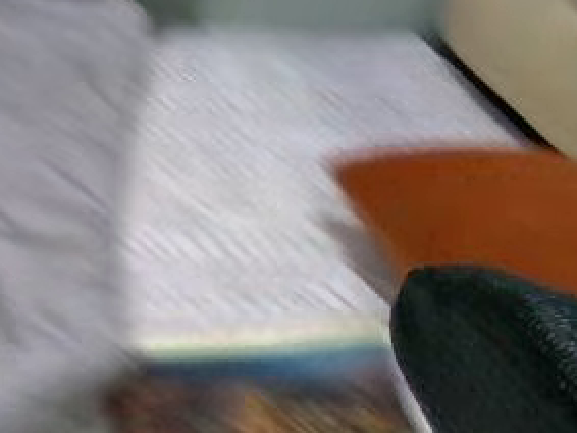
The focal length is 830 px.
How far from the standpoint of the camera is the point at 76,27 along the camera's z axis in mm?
939

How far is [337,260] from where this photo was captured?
0.700 meters

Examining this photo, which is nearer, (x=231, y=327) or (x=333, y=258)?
(x=231, y=327)

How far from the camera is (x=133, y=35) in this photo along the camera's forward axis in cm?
95.4

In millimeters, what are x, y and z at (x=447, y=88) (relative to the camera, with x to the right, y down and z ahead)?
(193, -158, 1077)

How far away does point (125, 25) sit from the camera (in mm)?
968

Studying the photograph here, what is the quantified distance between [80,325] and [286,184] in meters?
0.324

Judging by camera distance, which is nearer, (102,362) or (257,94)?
(102,362)

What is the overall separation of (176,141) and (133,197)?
0.122 metres

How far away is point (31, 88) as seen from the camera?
2.647 feet

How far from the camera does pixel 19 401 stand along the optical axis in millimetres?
428

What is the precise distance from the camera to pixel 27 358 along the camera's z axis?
465 millimetres

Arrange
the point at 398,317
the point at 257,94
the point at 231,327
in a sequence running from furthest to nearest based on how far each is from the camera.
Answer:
the point at 257,94
the point at 231,327
the point at 398,317

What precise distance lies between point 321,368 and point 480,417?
49.2 cm

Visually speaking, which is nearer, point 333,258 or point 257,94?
point 333,258

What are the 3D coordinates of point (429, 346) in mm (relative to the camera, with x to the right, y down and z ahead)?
(16, 16, 102)

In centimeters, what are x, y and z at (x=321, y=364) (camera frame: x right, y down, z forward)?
(2.1, 10.2, 57.7)

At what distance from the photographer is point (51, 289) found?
548mm

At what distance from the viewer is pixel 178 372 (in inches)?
21.19

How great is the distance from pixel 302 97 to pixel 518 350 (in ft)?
2.967

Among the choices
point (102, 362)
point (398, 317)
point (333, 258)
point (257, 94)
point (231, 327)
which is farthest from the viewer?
point (257, 94)

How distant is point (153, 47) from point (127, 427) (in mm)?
633

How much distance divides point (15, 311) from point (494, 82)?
69.4 centimetres
